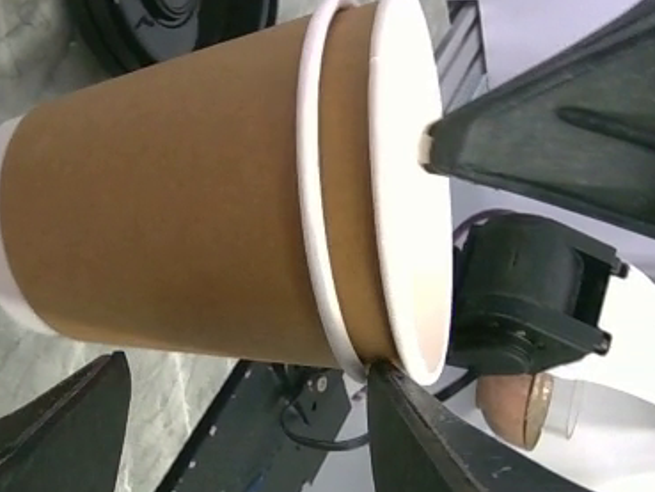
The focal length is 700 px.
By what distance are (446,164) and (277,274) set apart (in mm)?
77

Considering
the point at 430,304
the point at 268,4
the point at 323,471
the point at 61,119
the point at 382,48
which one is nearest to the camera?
the point at 382,48

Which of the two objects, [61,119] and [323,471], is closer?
[61,119]

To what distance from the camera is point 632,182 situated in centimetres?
19.8

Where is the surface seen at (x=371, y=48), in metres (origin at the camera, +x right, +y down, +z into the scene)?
(0.008, -0.037, 0.135)

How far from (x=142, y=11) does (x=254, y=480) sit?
25.9 centimetres

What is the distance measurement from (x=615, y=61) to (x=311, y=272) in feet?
0.350

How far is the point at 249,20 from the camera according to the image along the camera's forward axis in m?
0.283

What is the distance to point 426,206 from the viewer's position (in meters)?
0.196

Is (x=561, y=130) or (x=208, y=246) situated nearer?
(x=208, y=246)

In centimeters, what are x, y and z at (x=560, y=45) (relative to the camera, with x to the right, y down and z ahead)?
(19.8, -17.1, 62.3)

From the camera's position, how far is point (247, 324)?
0.148 m

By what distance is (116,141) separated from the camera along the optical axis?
150mm

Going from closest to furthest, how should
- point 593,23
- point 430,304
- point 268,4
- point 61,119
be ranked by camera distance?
point 61,119 → point 430,304 → point 268,4 → point 593,23

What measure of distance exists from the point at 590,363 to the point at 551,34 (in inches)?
13.38

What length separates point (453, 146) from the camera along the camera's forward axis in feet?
0.637

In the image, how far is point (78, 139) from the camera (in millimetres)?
155

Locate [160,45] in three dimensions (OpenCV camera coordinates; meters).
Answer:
(-0.063, -0.075, 0.261)

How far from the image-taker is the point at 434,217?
19.8 cm

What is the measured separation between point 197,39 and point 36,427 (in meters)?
0.212

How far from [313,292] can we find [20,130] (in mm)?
86

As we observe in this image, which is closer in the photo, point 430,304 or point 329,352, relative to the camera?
point 329,352

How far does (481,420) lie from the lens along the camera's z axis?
80.6 centimetres
